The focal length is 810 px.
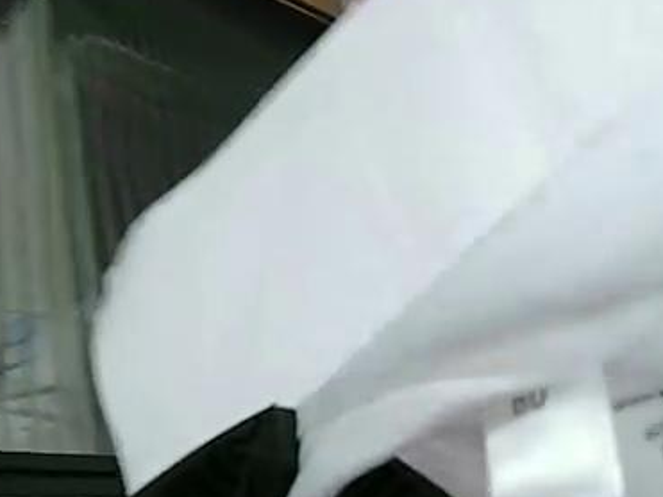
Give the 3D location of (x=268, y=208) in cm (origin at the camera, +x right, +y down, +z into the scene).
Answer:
(-4.0, -2.5, 51.8)

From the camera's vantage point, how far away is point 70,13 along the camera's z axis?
869 mm

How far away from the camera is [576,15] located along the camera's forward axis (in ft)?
1.350

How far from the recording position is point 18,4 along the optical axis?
0.867 m

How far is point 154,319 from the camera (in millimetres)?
566

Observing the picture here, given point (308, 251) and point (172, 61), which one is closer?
point (308, 251)

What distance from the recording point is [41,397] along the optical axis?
2.160 feet

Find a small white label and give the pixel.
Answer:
[551, 446]

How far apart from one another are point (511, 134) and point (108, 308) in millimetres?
335

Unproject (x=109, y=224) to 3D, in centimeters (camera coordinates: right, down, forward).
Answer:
(-19.6, -2.1, 72.2)

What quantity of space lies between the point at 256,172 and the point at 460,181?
0.510 ft

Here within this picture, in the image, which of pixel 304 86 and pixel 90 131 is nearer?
pixel 304 86

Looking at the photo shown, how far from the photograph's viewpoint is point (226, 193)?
0.548 m

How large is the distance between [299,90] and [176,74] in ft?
1.342

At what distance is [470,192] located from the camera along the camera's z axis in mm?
425

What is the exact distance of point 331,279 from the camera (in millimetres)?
471

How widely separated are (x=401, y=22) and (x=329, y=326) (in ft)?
0.594

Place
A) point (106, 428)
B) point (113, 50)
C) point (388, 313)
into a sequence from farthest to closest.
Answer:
point (113, 50)
point (106, 428)
point (388, 313)
